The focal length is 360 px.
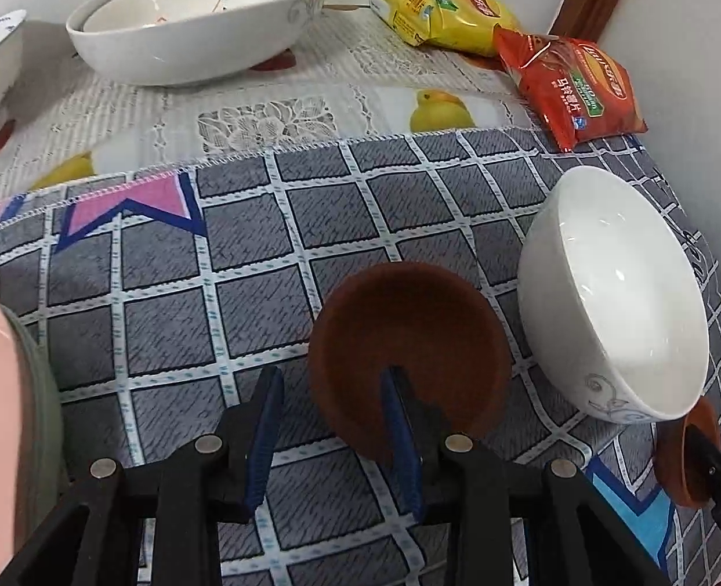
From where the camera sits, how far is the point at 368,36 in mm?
267

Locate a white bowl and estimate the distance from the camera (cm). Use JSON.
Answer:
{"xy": [617, 295], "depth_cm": 16.0}

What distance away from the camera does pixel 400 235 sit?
6.66 inches

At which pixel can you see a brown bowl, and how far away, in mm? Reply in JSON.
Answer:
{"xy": [408, 347], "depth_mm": 136}

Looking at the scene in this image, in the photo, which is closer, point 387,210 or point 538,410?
point 538,410

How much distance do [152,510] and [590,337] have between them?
0.132 meters

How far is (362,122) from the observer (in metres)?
0.197

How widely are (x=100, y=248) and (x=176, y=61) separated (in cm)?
11.5

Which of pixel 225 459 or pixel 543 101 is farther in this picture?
pixel 543 101

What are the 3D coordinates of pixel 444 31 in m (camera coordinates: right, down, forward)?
(0.079, -0.229, 0.246)

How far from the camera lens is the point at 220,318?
5.36 inches

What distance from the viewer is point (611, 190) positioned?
0.148 metres

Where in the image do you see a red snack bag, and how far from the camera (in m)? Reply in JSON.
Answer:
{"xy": [571, 86], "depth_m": 0.208}

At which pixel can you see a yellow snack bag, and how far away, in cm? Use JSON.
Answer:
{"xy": [442, 11], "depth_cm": 23.4}

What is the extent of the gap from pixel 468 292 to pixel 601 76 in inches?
11.33

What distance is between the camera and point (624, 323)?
0.157 meters

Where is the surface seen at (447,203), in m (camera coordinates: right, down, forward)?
(0.047, -0.047, 0.182)

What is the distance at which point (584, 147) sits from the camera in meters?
0.258

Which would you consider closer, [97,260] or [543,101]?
[97,260]

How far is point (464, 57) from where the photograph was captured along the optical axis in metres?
0.284

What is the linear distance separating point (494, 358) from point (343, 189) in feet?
0.356
